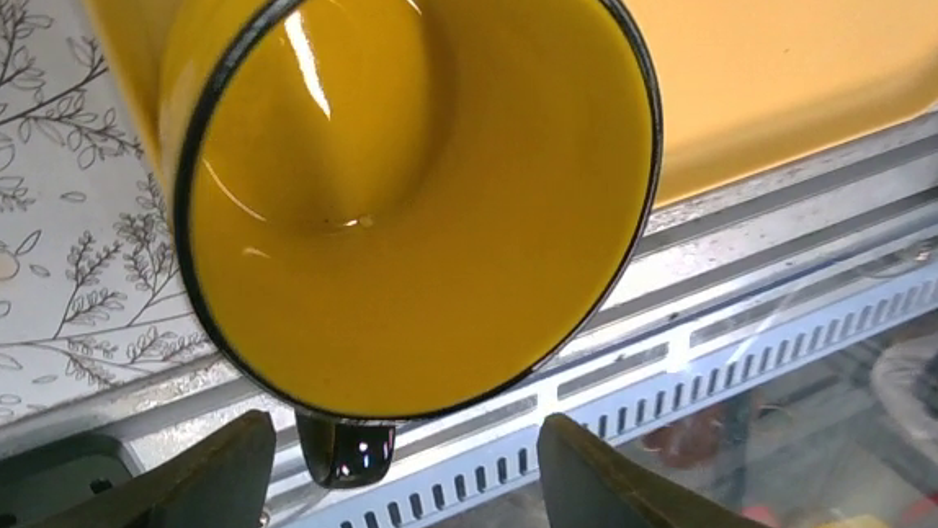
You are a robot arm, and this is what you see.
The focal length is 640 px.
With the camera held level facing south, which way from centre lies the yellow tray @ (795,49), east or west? west
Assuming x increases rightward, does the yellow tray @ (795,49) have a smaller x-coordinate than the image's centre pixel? no
